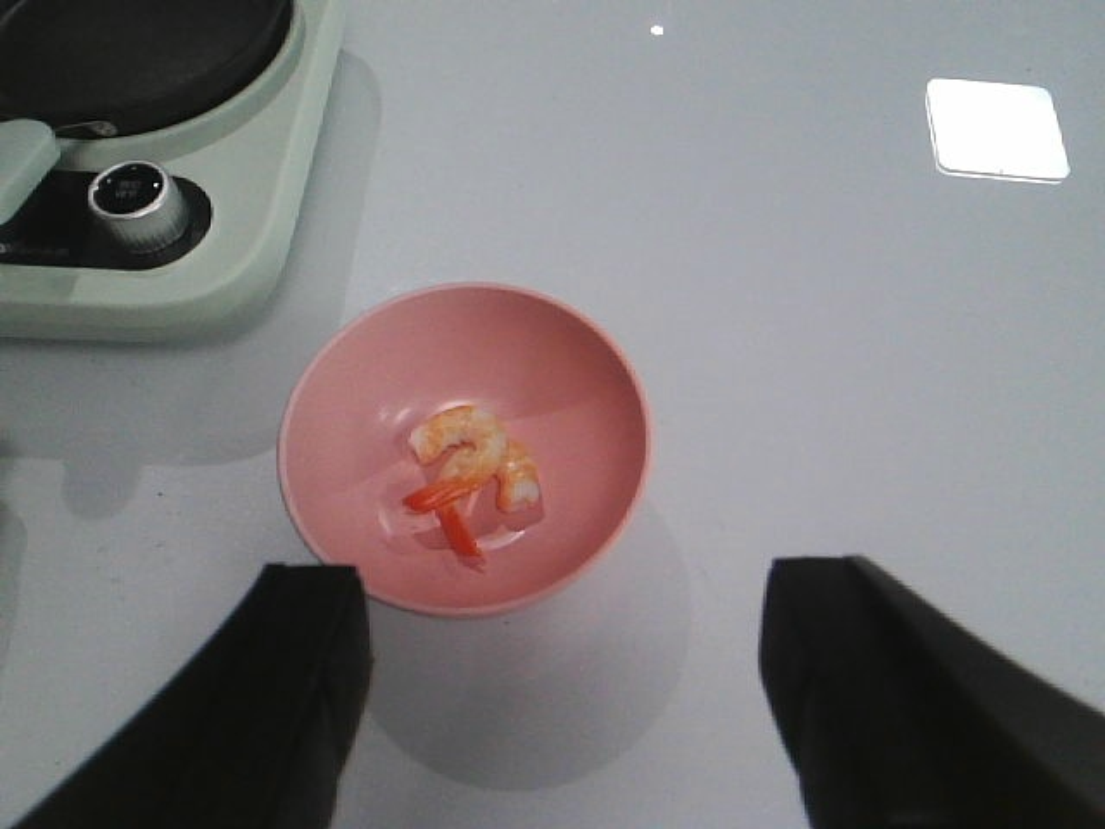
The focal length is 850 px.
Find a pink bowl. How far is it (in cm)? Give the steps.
Location: (505, 349)
Edges: (324, 347), (605, 548)
Size in pixels = sqrt((605 - 324)^2 + (548 - 347)^2) = 345 px
True size ≈ 13.1 cm
Distance = focal length * true size / size in pixels = 850 * 13.1 / 345 = 32.3 cm
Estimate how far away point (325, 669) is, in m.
0.092
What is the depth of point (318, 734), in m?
0.089
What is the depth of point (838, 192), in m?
0.450
